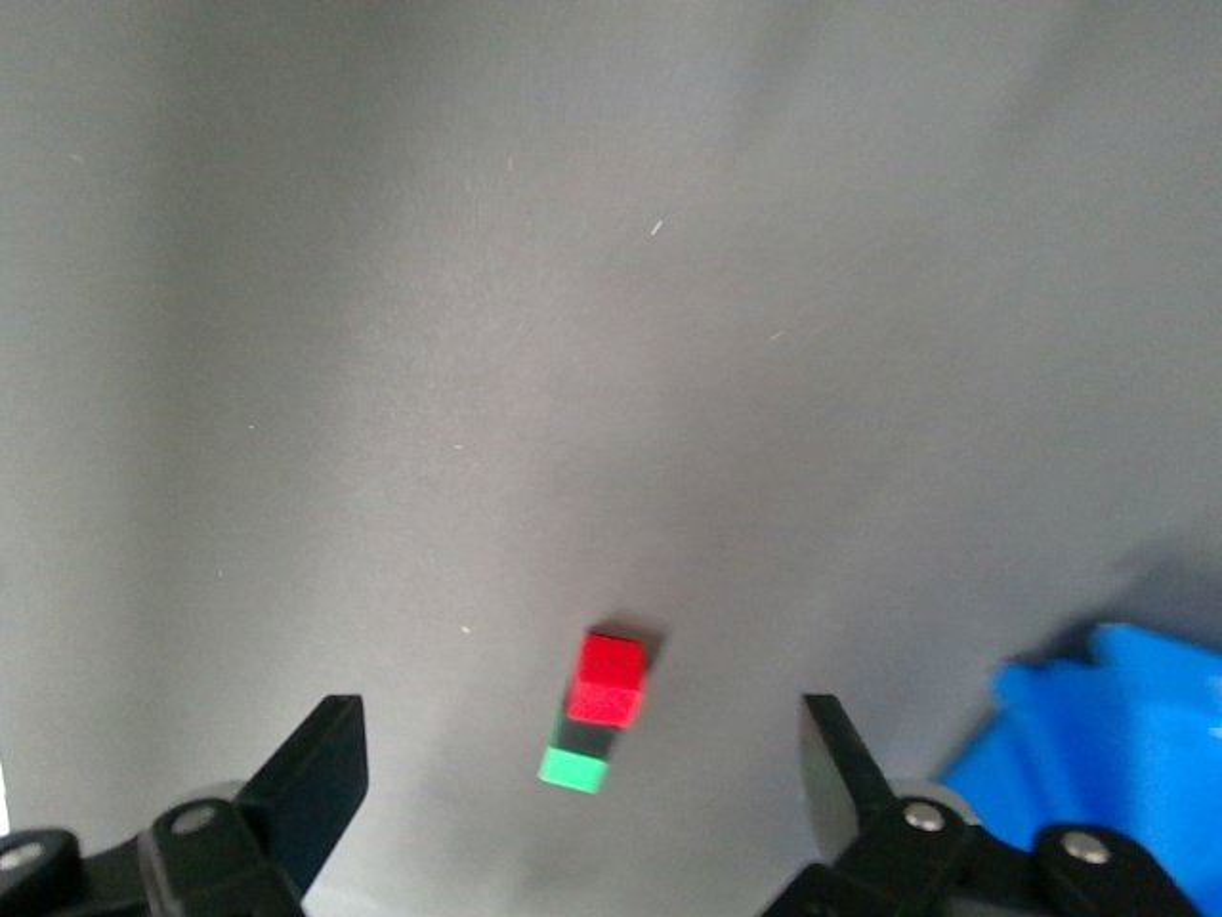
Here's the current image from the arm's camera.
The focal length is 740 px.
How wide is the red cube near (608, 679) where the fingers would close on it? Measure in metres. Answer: 0.038 metres.
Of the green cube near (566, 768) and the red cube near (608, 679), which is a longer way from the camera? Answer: The green cube.
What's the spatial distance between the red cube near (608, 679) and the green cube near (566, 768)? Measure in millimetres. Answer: 112 millimetres.
